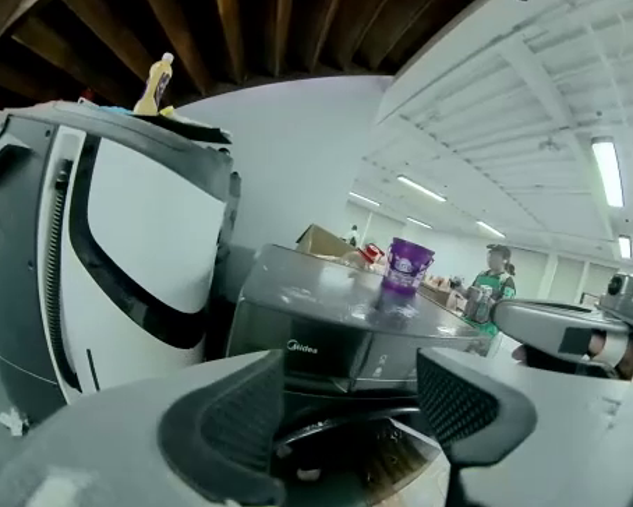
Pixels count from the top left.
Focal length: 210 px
- the spot at <530, 189> z-depth: 2078mm.
- the spot at <423, 71> z-depth: 1163mm.
- the spot at <403, 344> z-depth: 319mm.
- the spot at <269, 152> z-depth: 1471mm.
- the spot at <399, 440> z-depth: 299mm.
- the spot at <488, 143> z-depth: 1824mm.
- camera range to the spot at <374, 415>: 301mm.
- 3D distance between the spot at <488, 143> and the spot at <423, 71>: 1407mm.
